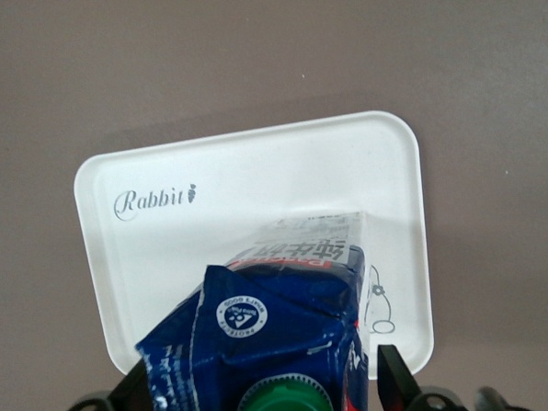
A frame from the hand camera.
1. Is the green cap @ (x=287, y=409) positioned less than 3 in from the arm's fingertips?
Yes.
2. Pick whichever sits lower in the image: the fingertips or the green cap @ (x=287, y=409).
The green cap @ (x=287, y=409).
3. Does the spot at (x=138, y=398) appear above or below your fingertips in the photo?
Below.
